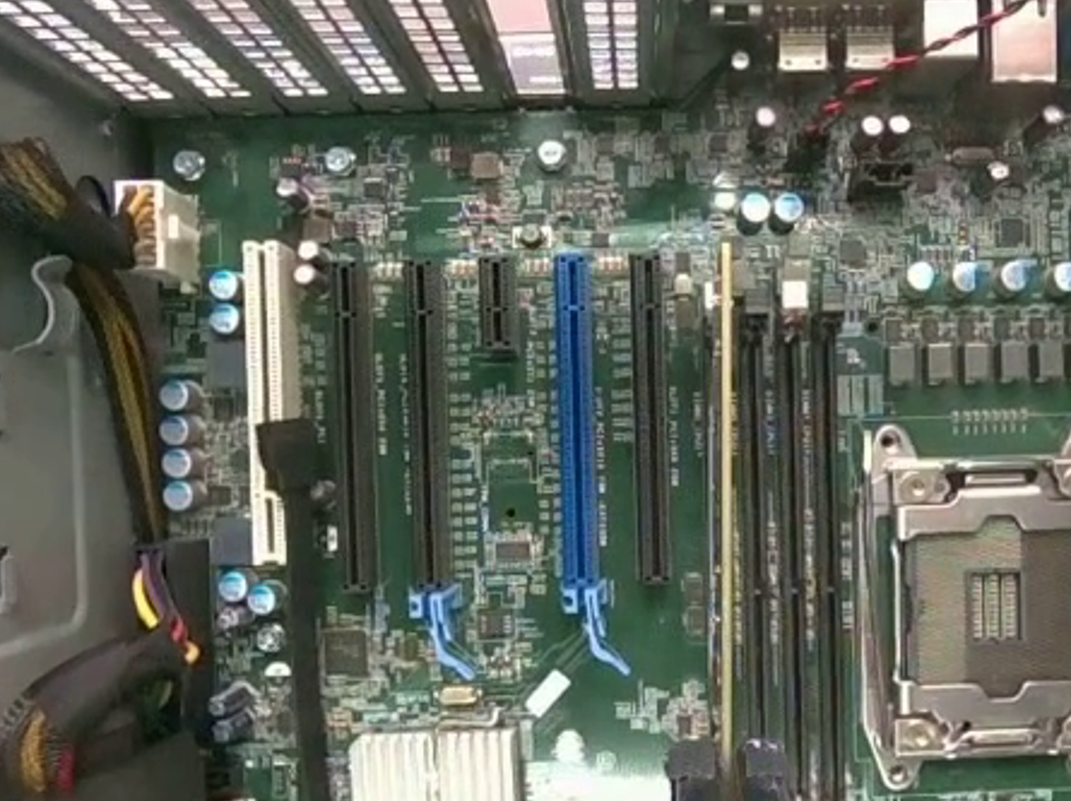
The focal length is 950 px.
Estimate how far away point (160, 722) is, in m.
0.239
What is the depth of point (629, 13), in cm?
21.0
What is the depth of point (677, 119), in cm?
26.9
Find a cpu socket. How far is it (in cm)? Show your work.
Position in the image: (995, 588)
Opposite edges: (987, 459), (996, 755)
Size in the image = √((996 − 987)² + (755 − 459)²) = 296 px
True size ≈ 8.4 cm
Distance from the camera = focal length × true size ÷ size in the image = 950 × 8.4 ÷ 296 = 27.0 cm
